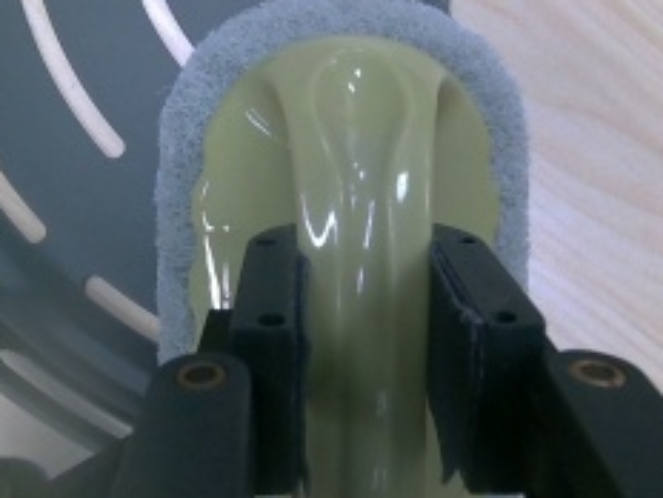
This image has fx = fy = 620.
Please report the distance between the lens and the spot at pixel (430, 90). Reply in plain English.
Estimated at 0.105 m.

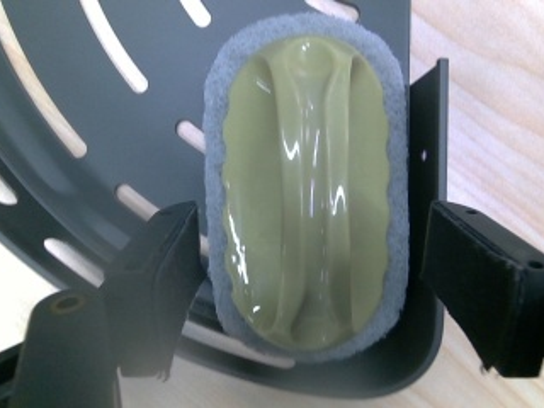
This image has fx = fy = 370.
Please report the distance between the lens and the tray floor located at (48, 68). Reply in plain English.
Estimated at 0.169 m.

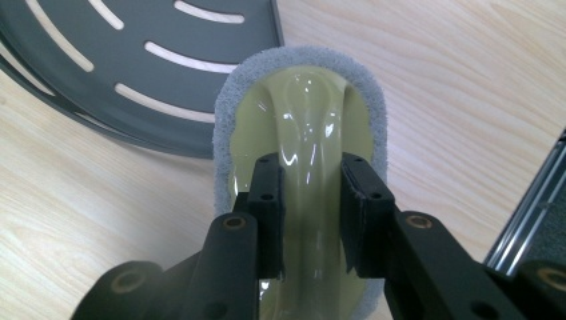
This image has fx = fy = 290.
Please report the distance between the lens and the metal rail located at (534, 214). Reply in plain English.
Estimated at 1.015 m.

